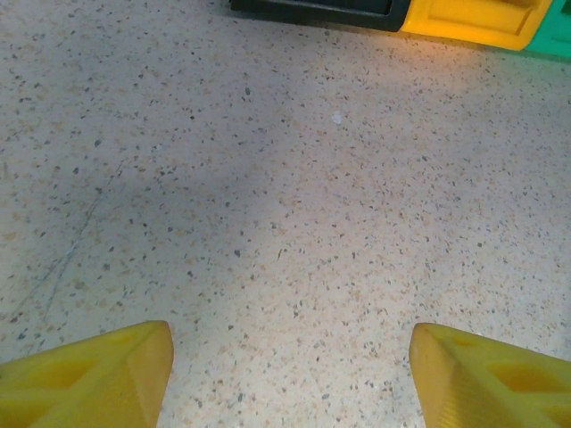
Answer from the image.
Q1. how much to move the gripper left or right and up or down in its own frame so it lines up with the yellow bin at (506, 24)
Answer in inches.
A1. Shift 6.5 in right and 3.2 in up.

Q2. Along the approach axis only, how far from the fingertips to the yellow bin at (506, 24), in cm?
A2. It's 23.7 cm.

